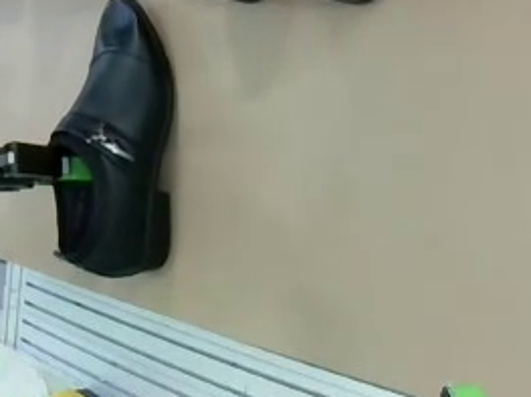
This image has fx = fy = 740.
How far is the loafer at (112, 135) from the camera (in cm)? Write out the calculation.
Actual size ≈ 10.4 cm
Opposite edges: (53, 134), (166, 137)
Apparent size = √((166 - 53)² + (137 - 134)²) = 113 px
Distance = focal length × actual size / apparent size = 740 × 10.4 / 113 = 68.1 cm
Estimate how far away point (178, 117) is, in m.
0.685
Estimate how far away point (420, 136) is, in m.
0.514
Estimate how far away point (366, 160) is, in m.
0.544
